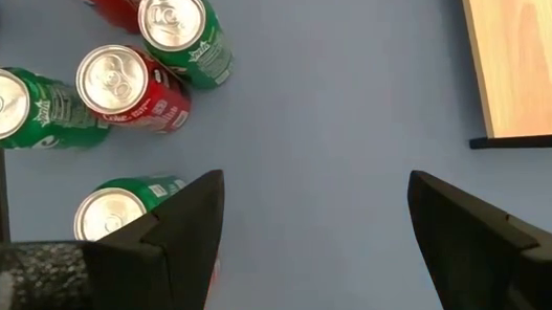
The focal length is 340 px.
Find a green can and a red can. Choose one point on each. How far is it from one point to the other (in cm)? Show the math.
Green can: at (20, 110), depth: about 25.2 cm
Red can: at (130, 89), depth: about 25.7 cm
Gap in the image plane: about 8.2 cm
Depth gap = 25.7 - 25.2 = 0.5 cm
Distance = sqrt(gap in the image plane^2 + depth gap^2) = sqrt(8.2^2 + 0.5^2) = 8.2 cm
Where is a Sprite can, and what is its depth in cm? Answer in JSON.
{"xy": [125, 198], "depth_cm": 24.9}
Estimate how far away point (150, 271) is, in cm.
5.6
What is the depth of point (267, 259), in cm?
36.5
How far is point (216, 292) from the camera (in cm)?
35.9
